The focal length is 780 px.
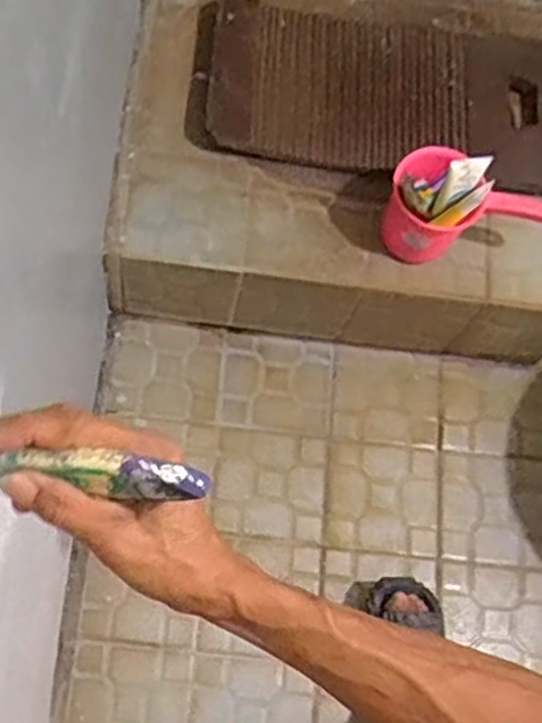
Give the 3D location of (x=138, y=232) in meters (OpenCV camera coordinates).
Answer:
(-0.219, -0.206, 1.303)

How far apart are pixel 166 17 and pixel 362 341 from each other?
2.284 feet

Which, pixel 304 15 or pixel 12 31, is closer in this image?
pixel 12 31

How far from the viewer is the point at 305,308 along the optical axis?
4.621 ft

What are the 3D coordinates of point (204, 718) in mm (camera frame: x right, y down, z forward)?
(-105, 583, 1205)

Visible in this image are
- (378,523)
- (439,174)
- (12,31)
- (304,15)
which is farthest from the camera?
(304,15)

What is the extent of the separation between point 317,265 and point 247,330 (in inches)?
8.11

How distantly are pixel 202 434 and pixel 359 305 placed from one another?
0.349m

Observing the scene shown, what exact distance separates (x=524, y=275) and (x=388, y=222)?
0.768ft

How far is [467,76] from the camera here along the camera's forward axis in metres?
1.558

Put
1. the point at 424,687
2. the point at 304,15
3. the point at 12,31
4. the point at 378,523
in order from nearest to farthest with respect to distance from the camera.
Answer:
the point at 424,687 → the point at 12,31 → the point at 378,523 → the point at 304,15

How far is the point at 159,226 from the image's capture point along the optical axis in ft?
4.325

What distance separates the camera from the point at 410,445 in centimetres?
143.3

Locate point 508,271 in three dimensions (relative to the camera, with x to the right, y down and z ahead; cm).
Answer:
(38.4, -14.0, 137.5)

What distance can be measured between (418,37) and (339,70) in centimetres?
19.7

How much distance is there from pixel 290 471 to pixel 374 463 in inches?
6.04

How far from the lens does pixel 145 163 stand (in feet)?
4.461

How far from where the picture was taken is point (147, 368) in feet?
4.669

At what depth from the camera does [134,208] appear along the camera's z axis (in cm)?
132.0

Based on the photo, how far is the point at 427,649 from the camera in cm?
40.8

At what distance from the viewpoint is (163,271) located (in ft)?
4.328

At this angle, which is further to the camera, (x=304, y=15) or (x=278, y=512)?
(x=304, y=15)

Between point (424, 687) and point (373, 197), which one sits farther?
point (373, 197)
